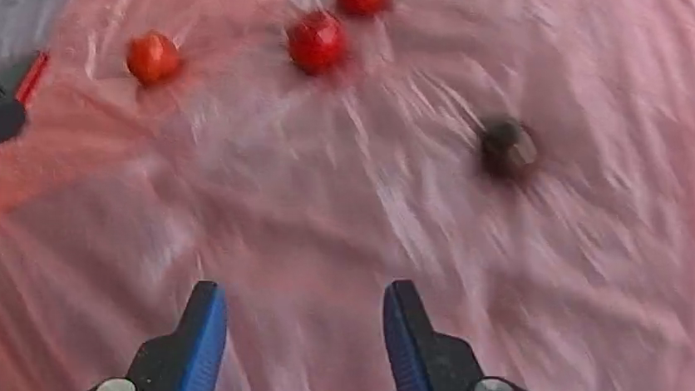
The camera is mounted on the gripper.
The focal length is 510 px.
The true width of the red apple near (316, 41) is 3.2 centimetres.
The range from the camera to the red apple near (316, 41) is 27.5 centimetres.
